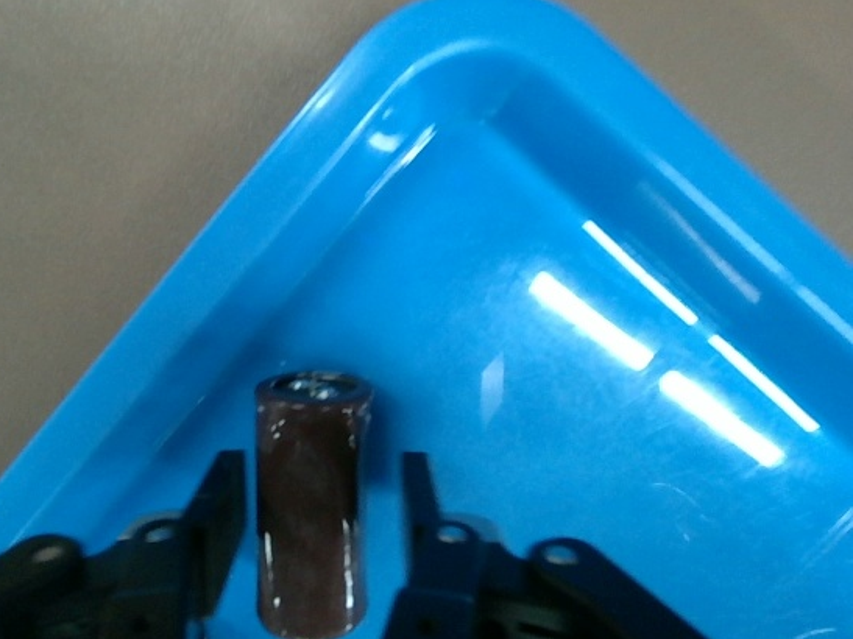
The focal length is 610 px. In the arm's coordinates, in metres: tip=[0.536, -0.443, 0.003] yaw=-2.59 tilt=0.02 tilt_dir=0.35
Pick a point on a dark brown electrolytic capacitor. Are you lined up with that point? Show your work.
Dark brown electrolytic capacitor: pixel (312, 499)
Spot straight below the gripper: (321, 506)
Gap right in the picture ~ 0.000 m
Gap up in the picture ~ 0.014 m
Picture right, in the arm's axes = (cos(yaw), sin(yaw)) = (cos(-2.59), sin(-2.59)) = (-0.852, -0.524)
Picture up, in the arm's axes = (-sin(yaw), cos(yaw)) = (0.524, -0.852)
Move = gap right * picture right + gap up * picture up = 0.000 * (-0.852, -0.524) + 0.014 * (0.524, -0.852) = (0.007, -0.012) m
Goal = tip + move = (0.536, -0.443) + (0.007, -0.012) = (0.543, -0.455) m
Length of the move = sqrt(0.007**2 + (-0.012)**2) = 0.014 m
Lined up (within 0.02 m)? 0.014 < 0.02, so yes
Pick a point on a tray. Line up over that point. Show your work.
Tray: pixel (604, 443)
Spot straight below the gripper: (321, 506)
Gap right in the picture ~ 0.078 m
Gap up in the picture ~ 0.014 m
Picture right, in the arm's axes = (cos(yaw), sin(yaw)) = (cos(-2.59), sin(-2.59)) = (-0.852, -0.524)
Picture up, in the arm's axes = (-sin(yaw), cos(yaw)) = (0.524, -0.852)
Move = gap right * picture right + gap up * picture up = 0.078 * (-0.852, -0.524) + 0.014 * (0.524, -0.852) = (-0.059, -0.053) m
Goal = tip + move = (0.536, -0.443) + (-0.059, -0.053) = (0.477, -0.496) m
Length of the move = sqrt((-0.059)**2 + (-0.053)**2) = 0.079 m
Lined up to begin with (within 0.02 m)? 0.079 >= 0.02, so no
